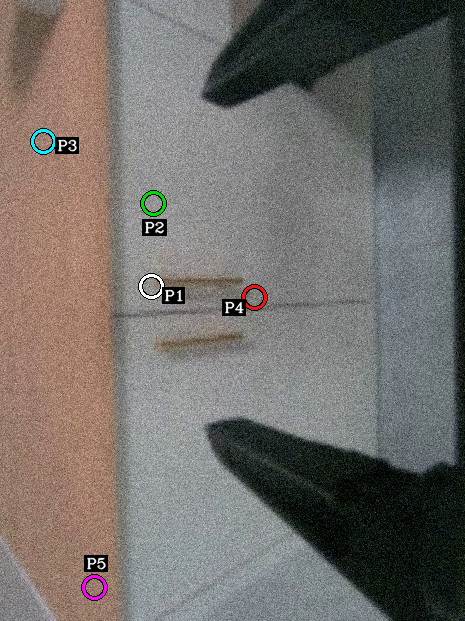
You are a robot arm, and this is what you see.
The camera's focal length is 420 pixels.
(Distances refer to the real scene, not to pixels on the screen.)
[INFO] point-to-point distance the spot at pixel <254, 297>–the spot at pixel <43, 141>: 408 millimetres
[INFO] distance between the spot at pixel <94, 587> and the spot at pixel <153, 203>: 490 millimetres
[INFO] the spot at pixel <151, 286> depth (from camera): 548 millimetres
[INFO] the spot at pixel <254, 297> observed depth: 691 millimetres
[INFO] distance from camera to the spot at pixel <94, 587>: 527 millimetres
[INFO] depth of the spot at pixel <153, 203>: 548 millimetres
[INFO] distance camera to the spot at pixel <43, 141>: 627 millimetres
